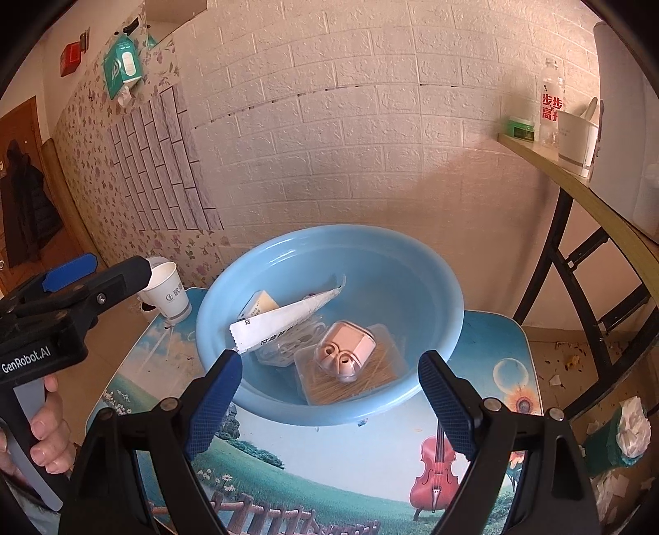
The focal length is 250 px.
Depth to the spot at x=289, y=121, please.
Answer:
around 56.6 centimeters
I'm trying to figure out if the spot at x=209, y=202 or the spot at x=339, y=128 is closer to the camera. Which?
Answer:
the spot at x=339, y=128
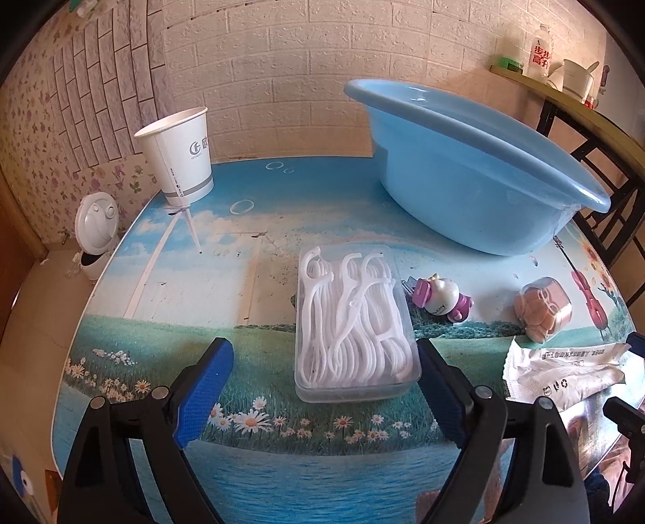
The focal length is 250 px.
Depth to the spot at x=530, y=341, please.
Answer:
around 11.8 centimeters
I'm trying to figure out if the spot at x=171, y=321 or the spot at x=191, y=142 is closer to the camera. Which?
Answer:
the spot at x=171, y=321
